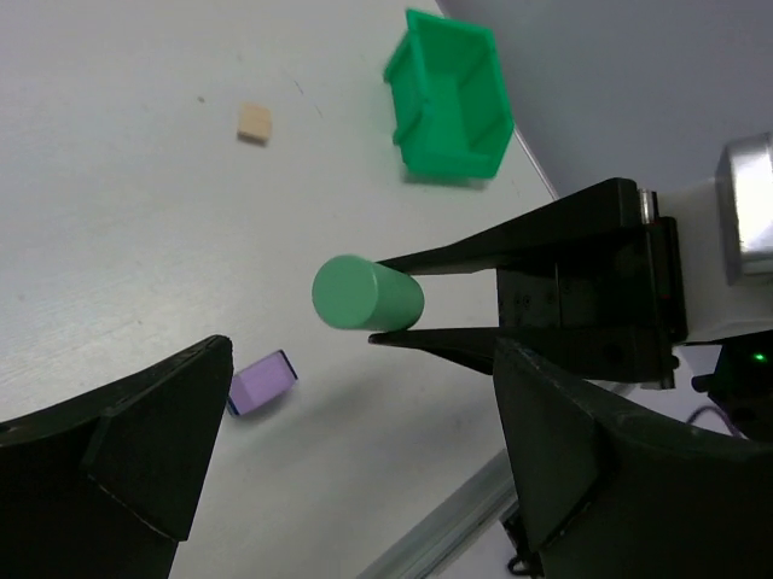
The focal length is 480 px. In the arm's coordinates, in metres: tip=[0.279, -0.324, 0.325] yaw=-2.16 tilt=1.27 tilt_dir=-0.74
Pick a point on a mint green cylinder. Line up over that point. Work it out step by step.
Mint green cylinder: pixel (358, 294)
Spot straight below the gripper: (219, 423)
Gap right in the picture ~ 0.009 m
Gap up in the picture ~ 0.028 m
Picture right, in the arm's axes = (cos(yaw), sin(yaw)) = (cos(-2.16), sin(-2.16)) = (-0.556, -0.831)
Picture up, in the arm's axes = (-sin(yaw), cos(yaw)) = (0.831, -0.556)
Move = gap right * picture right + gap up * picture up = 0.009 * (-0.556, -0.831) + 0.028 * (0.831, -0.556) = (0.018, -0.023) m
New position = tip + move = (0.279, -0.324) + (0.018, -0.023) = (0.297, -0.347) m
Length of the move = sqrt(0.018**2 + (-0.023)**2) = 0.029 m
Lined up already (within 0.02 m)? 0.029 >= 0.02, so no
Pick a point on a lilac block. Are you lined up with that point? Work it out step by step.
Lilac block: pixel (269, 376)
Spot straight below the gripper: (219, 423)
Gap right in the picture ~ 0.025 m
Gap up in the picture ~ 0.031 m
Picture right, in the arm's axes = (cos(yaw), sin(yaw)) = (cos(-2.16), sin(-2.16)) = (-0.556, -0.831)
Picture up, in the arm's axes = (-sin(yaw), cos(yaw)) = (0.831, -0.556)
Move = gap right * picture right + gap up * picture up = 0.025 * (-0.556, -0.831) + 0.031 * (0.831, -0.556) = (0.012, -0.038) m
New position = tip + move = (0.279, -0.324) + (0.012, -0.038) = (0.291, -0.362) m
Length of the move = sqrt(0.012**2 + (-0.038)**2) = 0.040 m
Lined up (within 0.02 m)? 0.040 >= 0.02, so no
